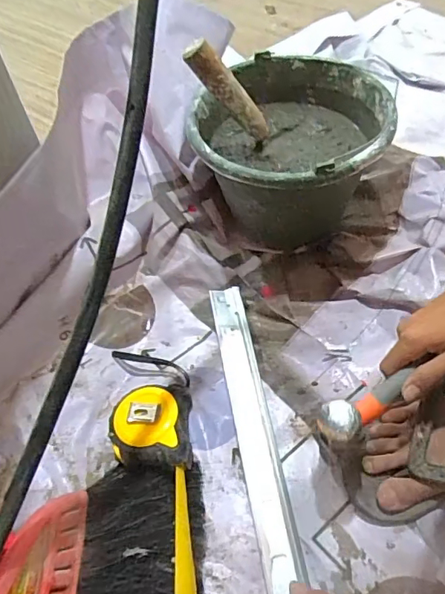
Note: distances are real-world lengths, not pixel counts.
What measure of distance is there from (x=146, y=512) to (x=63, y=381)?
199 millimetres

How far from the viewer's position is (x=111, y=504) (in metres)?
0.48

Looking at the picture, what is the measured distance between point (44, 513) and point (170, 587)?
0.14 meters

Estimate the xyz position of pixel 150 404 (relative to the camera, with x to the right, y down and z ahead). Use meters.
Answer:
(-0.078, 0.117, 0.527)

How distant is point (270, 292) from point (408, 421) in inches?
9.22

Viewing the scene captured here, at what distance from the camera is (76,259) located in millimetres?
627

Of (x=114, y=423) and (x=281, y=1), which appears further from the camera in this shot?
(x=281, y=1)

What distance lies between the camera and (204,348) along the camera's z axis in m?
0.60

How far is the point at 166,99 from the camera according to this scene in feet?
2.13

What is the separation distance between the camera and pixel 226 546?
1.551 feet

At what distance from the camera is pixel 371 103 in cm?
63.6

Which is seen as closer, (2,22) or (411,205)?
(411,205)

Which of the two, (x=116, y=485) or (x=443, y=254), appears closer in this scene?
(x=116, y=485)

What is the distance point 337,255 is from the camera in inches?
25.54

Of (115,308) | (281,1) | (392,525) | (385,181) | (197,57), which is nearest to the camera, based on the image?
(392,525)

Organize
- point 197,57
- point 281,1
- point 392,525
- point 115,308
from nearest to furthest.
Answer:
point 392,525 → point 197,57 → point 115,308 → point 281,1

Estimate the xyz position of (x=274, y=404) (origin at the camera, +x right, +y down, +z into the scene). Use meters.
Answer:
(0.059, 0.123, 0.552)

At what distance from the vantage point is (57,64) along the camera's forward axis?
3.447 ft

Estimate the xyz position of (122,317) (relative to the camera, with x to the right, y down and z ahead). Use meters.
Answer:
(-0.129, 0.028, 0.638)

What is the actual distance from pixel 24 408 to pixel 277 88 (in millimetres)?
527

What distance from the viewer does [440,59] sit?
88.7 centimetres

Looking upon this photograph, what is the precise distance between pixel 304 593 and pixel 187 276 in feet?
1.27

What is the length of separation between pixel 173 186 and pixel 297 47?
49.8cm
